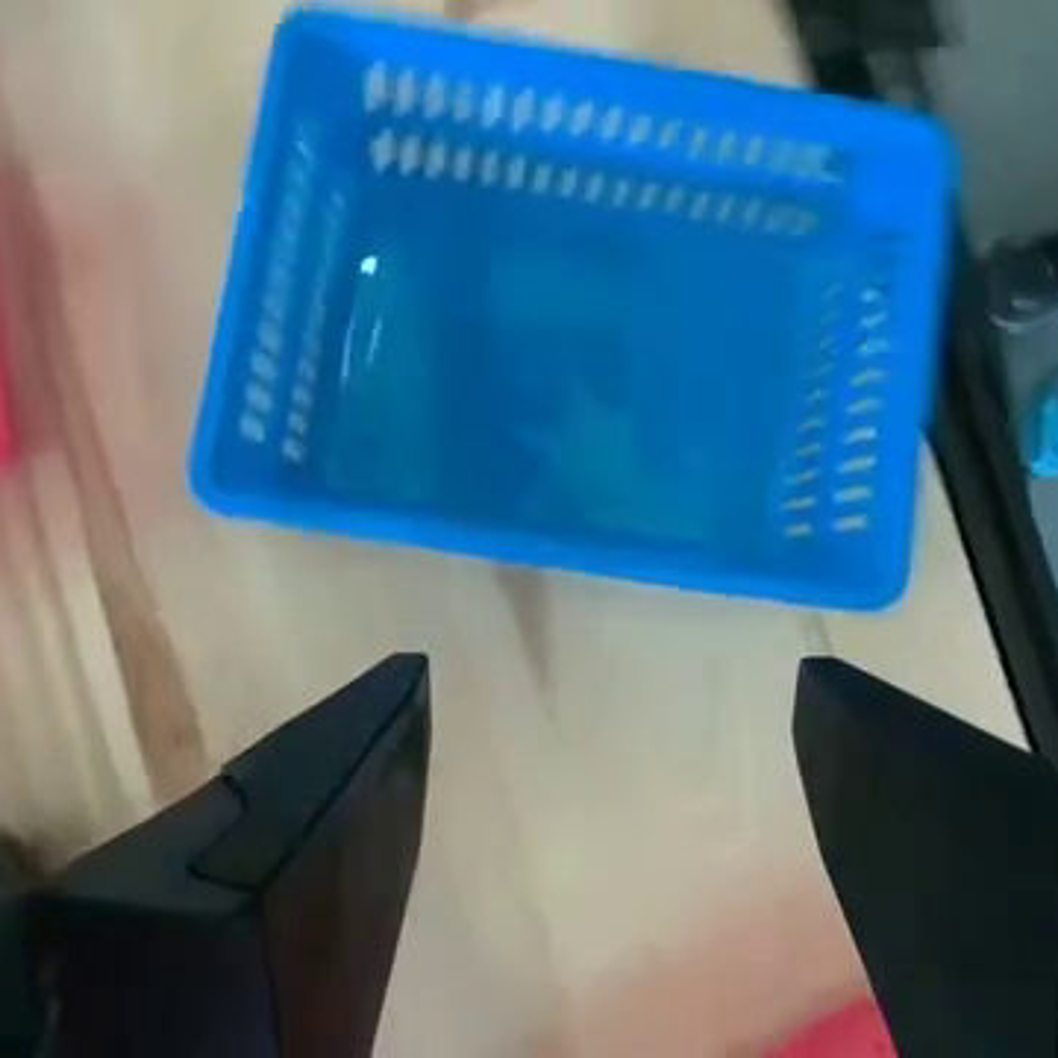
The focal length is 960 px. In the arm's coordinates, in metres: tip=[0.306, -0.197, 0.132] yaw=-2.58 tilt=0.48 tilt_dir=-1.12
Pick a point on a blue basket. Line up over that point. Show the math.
Blue basket: at (568, 324)
Spot straight below the gripper: (550, 679)
Offset right in the picture ≈ 0.005 m
Offset up in the picture ≈ 0.100 m
Picture right, in the arm's axes = (cos(yaw), sin(yaw)) = (cos(-2.58), sin(-2.58)) = (-0.846, -0.533)
Picture up, in the arm's axes = (-sin(yaw), cos(yaw)) = (0.533, -0.846)
Move = offset right * picture right + offset up * picture up = 0.005 * (-0.846, -0.533) + 0.100 * (0.533, -0.846) = (0.049, -0.087) m
Target = tip + move = (0.306, -0.197) + (0.049, -0.087) = (0.355, -0.284) m
Distance to move = sqrt(0.049^2 + (-0.087)^2) = 0.100 m
Lined up before moving (within 0.02 m)? 0.100 >= 0.02, so no
